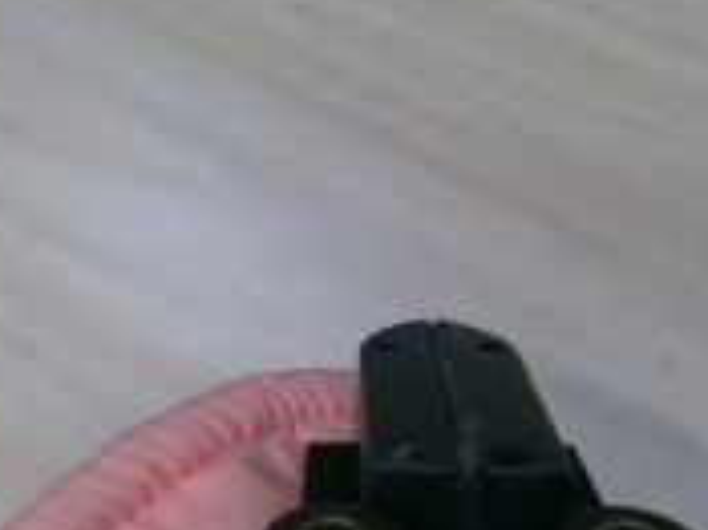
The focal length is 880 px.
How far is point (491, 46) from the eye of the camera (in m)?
0.184

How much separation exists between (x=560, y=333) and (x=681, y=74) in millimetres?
62

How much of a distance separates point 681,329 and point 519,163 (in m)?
0.043

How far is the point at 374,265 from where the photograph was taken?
16.2cm

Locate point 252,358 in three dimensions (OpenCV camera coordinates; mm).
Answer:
(-18, 17, 154)

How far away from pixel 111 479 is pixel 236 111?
8.3cm

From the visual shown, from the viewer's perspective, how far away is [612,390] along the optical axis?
14.8 centimetres

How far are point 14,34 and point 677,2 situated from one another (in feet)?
0.461

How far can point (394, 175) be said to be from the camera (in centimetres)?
17.1

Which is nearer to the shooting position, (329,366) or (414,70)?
(329,366)

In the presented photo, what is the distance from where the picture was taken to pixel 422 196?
16.8 cm

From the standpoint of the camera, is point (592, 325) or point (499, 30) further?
point (499, 30)

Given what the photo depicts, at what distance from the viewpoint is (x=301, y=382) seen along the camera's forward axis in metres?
0.136

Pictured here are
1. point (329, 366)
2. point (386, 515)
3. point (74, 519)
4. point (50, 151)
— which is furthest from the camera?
point (50, 151)

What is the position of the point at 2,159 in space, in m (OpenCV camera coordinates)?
(-0.071, -0.021, 0.177)

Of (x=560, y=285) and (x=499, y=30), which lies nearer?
(x=560, y=285)

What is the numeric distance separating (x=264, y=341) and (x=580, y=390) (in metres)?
0.055

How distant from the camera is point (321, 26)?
0.189 meters

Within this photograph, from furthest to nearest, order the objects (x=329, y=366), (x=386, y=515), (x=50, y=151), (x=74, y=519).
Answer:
(x=50, y=151)
(x=329, y=366)
(x=74, y=519)
(x=386, y=515)

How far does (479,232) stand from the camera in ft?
0.536

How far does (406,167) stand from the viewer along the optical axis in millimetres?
171

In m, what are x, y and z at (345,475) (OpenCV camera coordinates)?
(-0.001, 0.022, 0.092)
